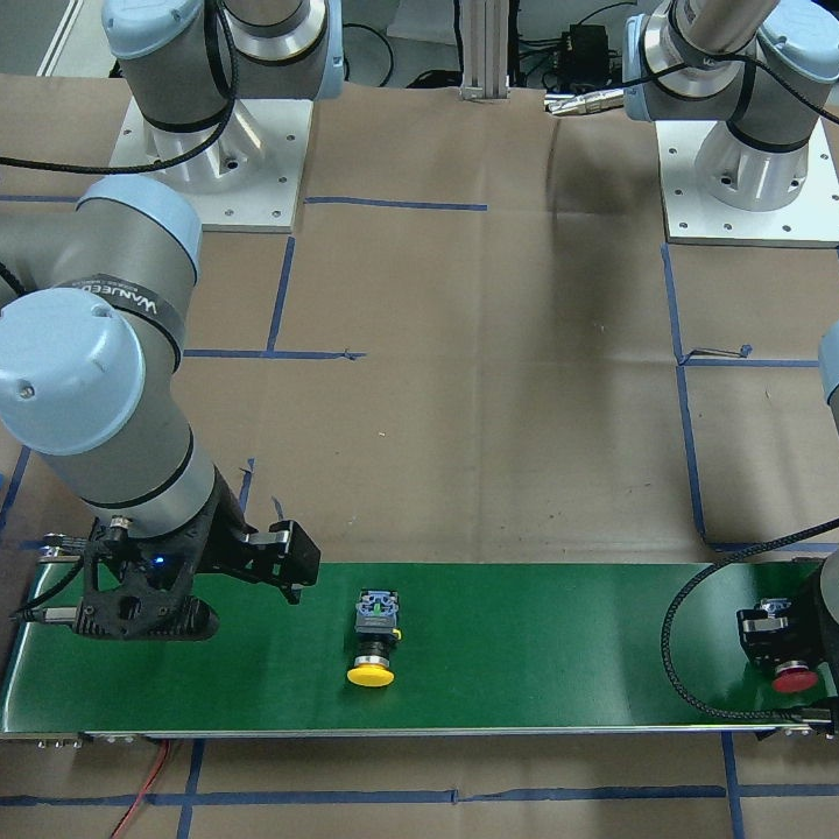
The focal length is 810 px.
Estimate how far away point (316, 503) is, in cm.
87.1
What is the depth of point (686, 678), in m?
0.733
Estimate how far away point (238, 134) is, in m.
1.041
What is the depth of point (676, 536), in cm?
86.9
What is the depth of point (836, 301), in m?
1.040
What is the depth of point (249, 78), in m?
0.933
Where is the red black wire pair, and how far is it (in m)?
(164, 747), 0.734 m
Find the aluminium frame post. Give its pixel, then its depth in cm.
(485, 25), 108.8 cm
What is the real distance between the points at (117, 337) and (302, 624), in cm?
39.6
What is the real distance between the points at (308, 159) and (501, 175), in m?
0.266
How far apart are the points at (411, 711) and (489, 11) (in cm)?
87.9
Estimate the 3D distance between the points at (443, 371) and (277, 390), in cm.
19.2
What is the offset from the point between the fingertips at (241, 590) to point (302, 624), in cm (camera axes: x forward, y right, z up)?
6.7, 3.1, -4.4
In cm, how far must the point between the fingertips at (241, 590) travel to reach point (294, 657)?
9.0
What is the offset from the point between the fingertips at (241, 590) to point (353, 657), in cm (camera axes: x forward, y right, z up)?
4.6, 8.2, -6.9
